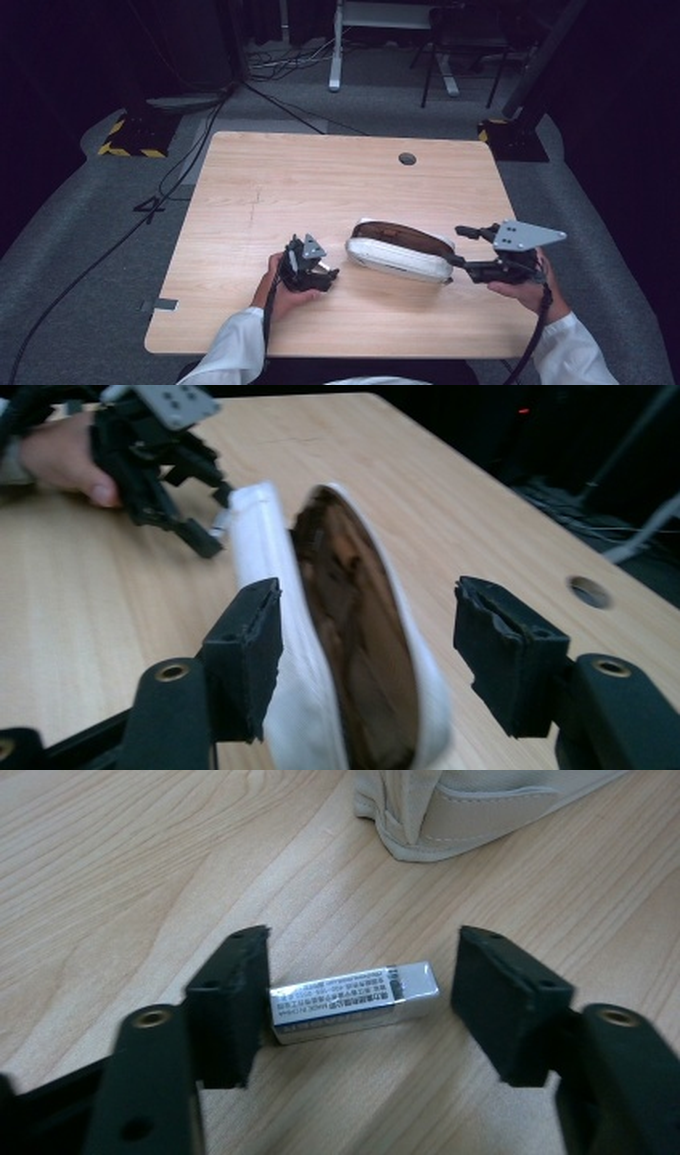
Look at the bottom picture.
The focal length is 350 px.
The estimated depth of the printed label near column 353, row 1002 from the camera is 3.5 inches.
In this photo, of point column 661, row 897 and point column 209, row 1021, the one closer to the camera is point column 209, row 1021.
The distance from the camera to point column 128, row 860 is 5.1 inches.
